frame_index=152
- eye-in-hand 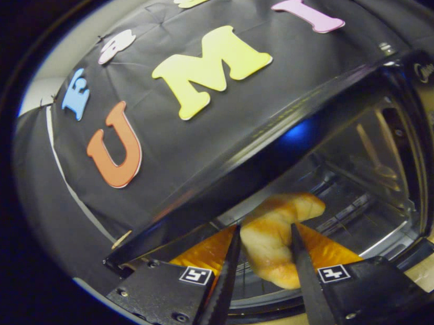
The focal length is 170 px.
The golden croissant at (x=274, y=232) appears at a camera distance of 0.115 m.
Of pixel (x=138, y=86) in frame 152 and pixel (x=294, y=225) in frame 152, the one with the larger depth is pixel (x=138, y=86) in frame 152.
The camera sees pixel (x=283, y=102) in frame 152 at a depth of 0.415 m.
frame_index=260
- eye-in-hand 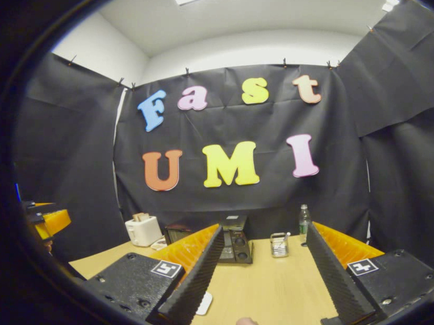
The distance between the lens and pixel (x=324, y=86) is 0.983 m.
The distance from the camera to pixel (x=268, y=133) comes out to 1.037 m.
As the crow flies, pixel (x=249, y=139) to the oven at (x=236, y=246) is 0.749 m.
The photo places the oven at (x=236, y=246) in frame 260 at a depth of 0.556 m.
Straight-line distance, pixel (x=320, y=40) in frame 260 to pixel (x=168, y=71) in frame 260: 2.031 m.
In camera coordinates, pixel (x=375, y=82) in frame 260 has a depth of 0.560 m.
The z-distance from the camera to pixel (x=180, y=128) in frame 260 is 1.185 m.
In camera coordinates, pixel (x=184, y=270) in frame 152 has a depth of 0.073 m.
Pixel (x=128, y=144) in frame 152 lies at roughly 0.550 m from the camera.
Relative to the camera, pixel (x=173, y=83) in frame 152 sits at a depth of 0.481 m.
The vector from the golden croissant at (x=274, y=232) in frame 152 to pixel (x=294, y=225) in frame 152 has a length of 0.024 m.
